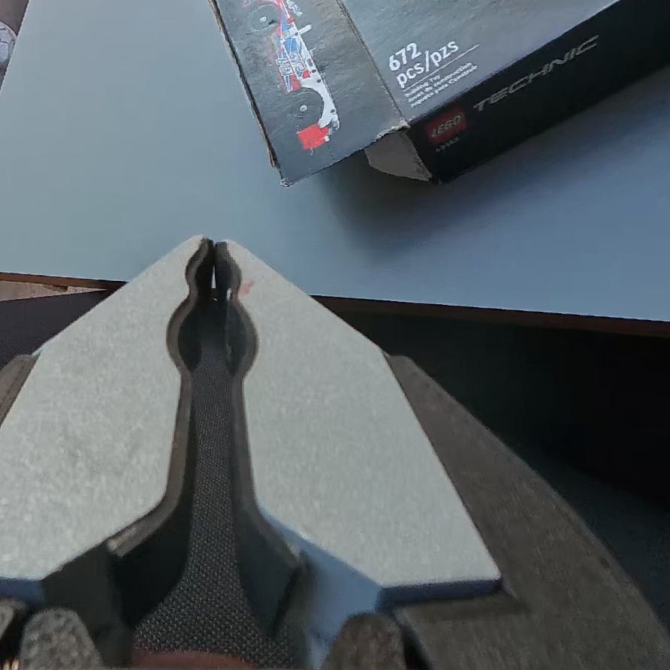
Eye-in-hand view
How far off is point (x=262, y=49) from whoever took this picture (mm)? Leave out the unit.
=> 356
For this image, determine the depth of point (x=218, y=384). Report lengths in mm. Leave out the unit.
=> 344
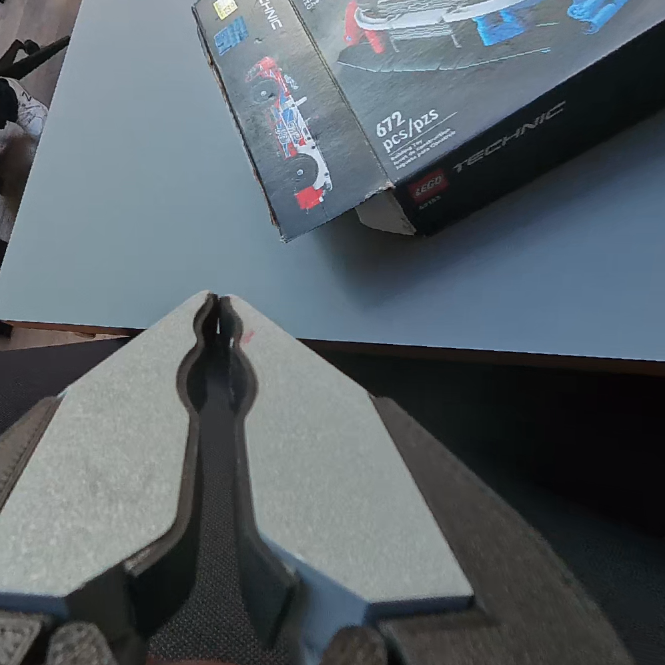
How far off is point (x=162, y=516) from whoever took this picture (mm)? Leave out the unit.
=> 70
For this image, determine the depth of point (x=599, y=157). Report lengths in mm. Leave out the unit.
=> 356
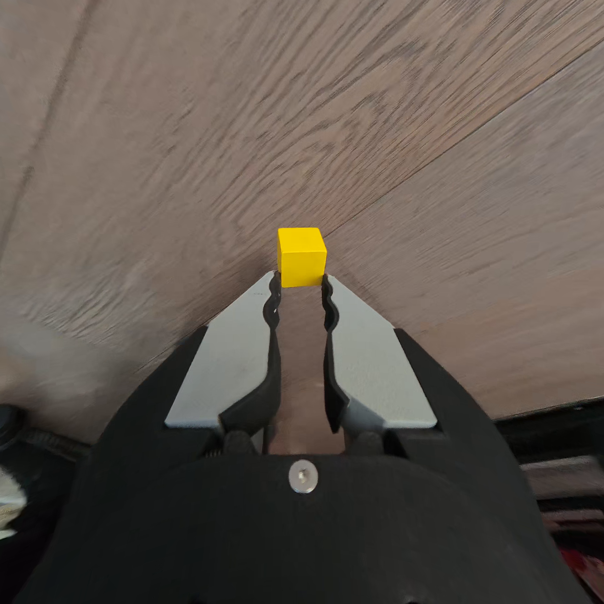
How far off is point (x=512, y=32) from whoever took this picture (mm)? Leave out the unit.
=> 122
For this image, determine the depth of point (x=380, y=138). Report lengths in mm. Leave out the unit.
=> 154
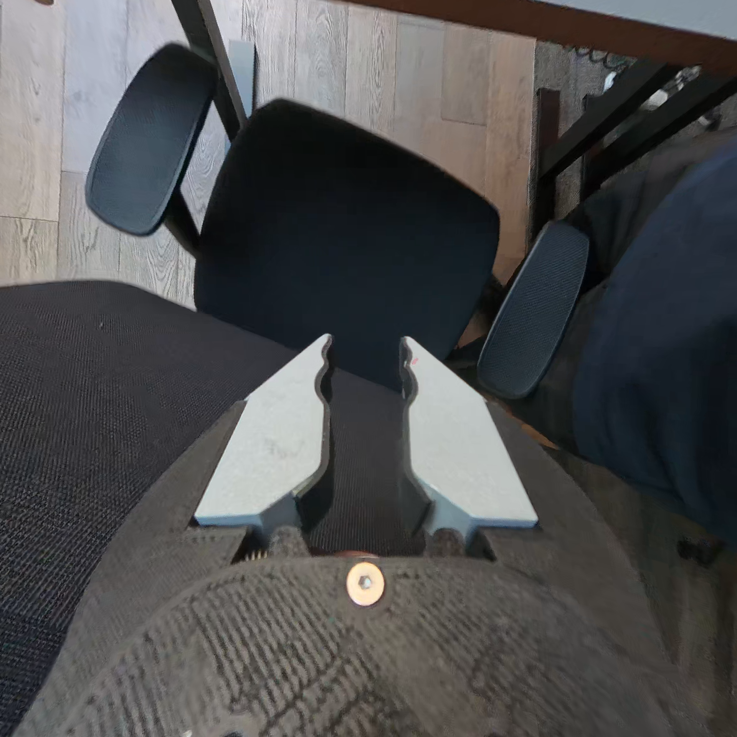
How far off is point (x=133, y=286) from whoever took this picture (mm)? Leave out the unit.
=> 265
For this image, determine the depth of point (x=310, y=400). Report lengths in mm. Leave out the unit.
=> 94
